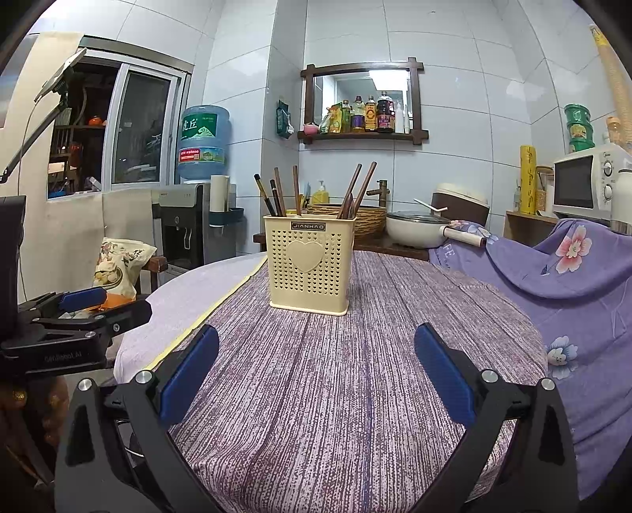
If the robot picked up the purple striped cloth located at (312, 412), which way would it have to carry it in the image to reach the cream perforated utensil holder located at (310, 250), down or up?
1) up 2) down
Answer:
1) up
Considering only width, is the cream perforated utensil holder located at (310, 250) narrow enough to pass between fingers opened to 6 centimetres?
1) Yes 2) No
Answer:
2) No
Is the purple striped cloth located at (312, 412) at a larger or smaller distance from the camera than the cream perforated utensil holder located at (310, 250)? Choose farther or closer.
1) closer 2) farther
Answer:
1) closer
